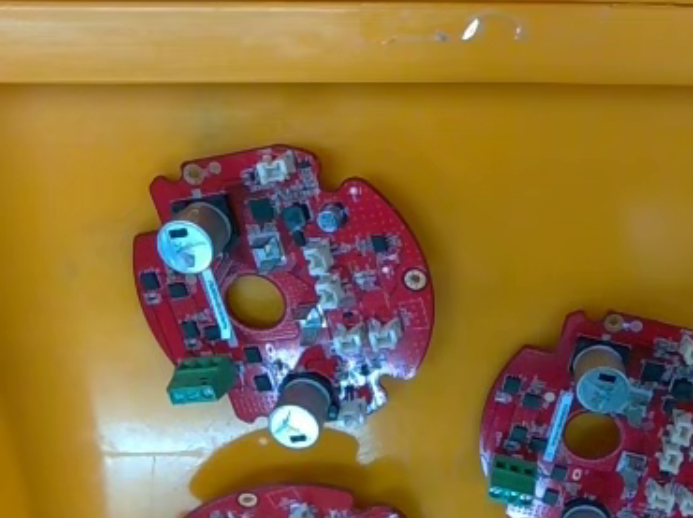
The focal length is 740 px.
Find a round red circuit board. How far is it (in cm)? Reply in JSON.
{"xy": [366, 298], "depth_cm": 21.8}
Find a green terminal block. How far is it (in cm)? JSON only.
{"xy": [191, 382], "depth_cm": 22.3}
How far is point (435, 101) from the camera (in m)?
0.209
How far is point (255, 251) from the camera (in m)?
0.214
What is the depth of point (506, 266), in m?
0.230
